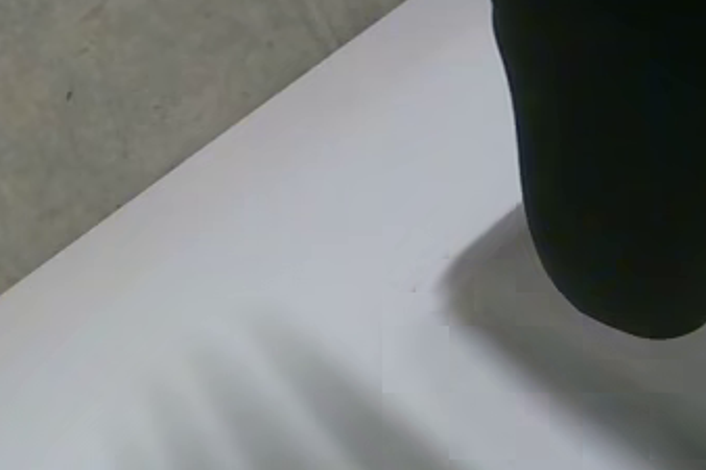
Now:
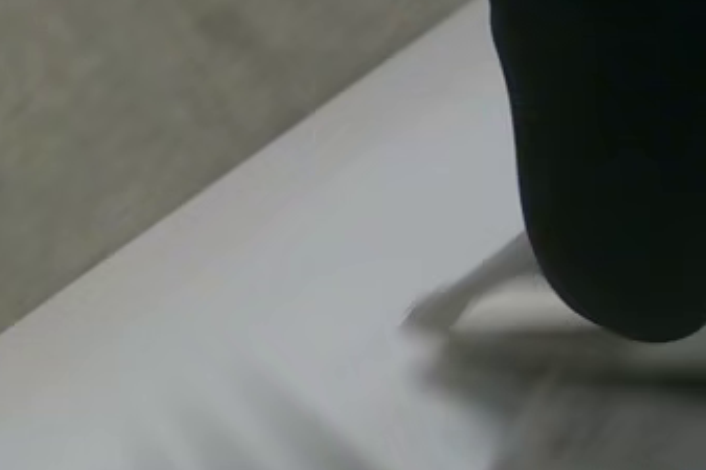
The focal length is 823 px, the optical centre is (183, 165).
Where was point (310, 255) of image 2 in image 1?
[404, 138]
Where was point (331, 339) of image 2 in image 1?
[436, 210]
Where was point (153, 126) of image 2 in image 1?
[230, 26]
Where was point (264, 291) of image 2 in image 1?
[358, 174]
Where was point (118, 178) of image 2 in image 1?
[195, 80]
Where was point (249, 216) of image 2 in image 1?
[334, 109]
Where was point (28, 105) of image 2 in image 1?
[105, 7]
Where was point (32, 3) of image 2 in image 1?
out of view
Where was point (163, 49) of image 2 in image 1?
out of view
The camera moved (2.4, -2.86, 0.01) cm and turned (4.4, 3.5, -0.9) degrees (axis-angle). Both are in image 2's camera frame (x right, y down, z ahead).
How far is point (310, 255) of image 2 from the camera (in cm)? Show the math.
Same point in image 1: (404, 138)
Lens distortion: small
With the camera's turn undone = (404, 138) rotated by (-4.4, -3.5, 0.9) degrees = (351, 204)
Shift in y = 204 − 255 = -51 px
Pixels from centre = 204 − 165 = 39 px
Depth = (focal length × move down − pixels from centre × move ahead) ÷ shift = (823 × (-2.86) − 39 × 0.01) ÷ (-51) = (-2353.78 − 0.39) ÷ (-51) = -2354.17 ÷ (-51) = 46.2 cm
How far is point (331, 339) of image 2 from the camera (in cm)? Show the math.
Same point in image 1: (436, 210)
Lens distortion: small
With the camera's turn undone = (436, 210) rotated by (-4.4, -3.5, 0.9) degrees = (382, 276)
Shift in y = 276 − 339 = -63 px
Pixels from centre = 276 − 165 = 111 px
Depth = (focal length × move down − pixels from centre × move ahead) ÷ shift = (823 × (-2.86) − 111 × 0.01) ÷ (-63) = (-2353.78 − 1.11) ÷ (-63) = -2354.89 ÷ (-63) = 37.4 cm
